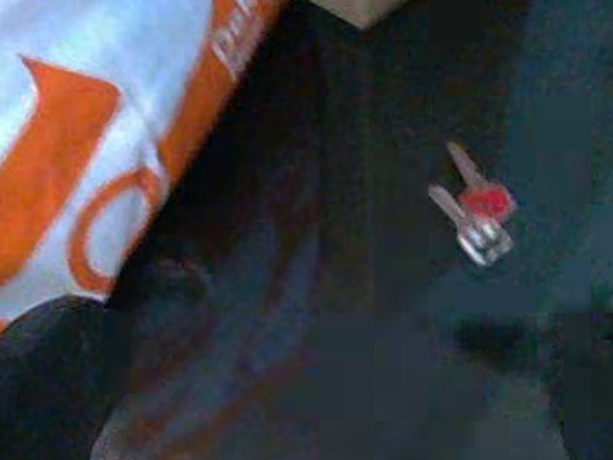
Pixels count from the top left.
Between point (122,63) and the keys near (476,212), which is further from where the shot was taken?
the keys near (476,212)

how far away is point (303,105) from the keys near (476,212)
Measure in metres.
0.105 m

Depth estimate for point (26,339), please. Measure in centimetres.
7.6 cm

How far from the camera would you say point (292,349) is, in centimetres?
28.8 cm

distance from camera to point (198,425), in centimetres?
27.6 cm

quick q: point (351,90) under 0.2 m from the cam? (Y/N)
N

